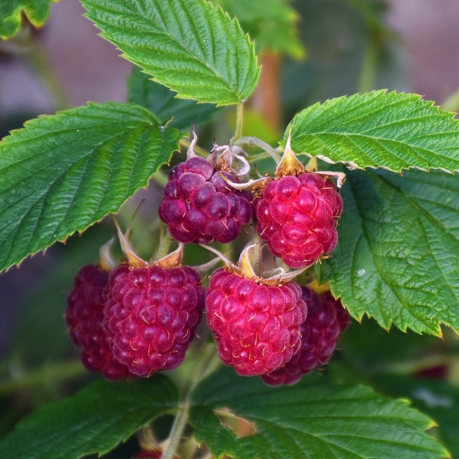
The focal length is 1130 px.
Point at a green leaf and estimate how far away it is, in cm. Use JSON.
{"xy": [332, 441], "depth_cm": 21.4}
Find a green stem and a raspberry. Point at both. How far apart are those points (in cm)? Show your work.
Green stem: at (184, 403), depth ≈ 22.5 cm
Raspberry: at (91, 322), depth ≈ 21.1 cm
Difference across the image ≈ 2.4 cm
Depth difference = 22.5 - 21.1 = 1.4 cm
Straight-line distance = sqrt(difference across the image^2 + depth difference^2) = sqrt(2.4^2 + 1.4^2) = 2.8 cm
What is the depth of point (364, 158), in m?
0.186
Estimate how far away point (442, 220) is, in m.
0.208
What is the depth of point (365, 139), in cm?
19.1
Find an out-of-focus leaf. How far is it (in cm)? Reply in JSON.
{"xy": [60, 437], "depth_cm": 21.4}
